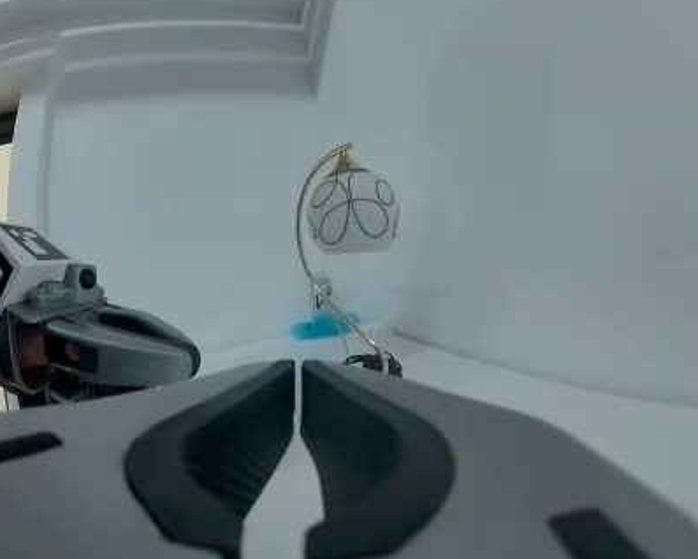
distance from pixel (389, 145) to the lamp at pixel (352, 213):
36.7cm
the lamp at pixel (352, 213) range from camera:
32.1cm
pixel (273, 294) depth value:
79.2cm
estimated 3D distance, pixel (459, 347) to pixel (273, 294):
52.6cm
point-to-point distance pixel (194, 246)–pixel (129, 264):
19.2cm
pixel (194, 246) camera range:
66.1cm
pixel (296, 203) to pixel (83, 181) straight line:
65.5cm
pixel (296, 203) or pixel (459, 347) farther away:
Pixel (296, 203)
